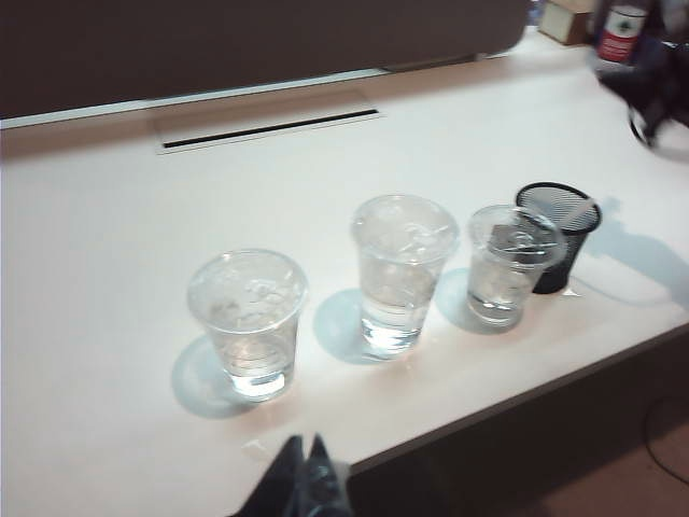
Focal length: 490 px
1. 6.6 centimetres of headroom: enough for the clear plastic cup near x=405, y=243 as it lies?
no
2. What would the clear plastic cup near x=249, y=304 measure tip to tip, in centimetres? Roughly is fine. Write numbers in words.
thirteen centimetres
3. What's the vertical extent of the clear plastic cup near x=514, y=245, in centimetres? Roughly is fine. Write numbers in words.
eleven centimetres
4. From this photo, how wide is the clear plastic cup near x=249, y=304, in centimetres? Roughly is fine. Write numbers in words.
nine centimetres
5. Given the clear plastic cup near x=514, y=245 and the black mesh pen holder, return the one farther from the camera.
the black mesh pen holder
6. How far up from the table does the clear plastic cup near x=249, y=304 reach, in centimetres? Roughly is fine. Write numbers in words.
thirteen centimetres
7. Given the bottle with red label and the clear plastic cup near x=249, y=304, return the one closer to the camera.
the clear plastic cup
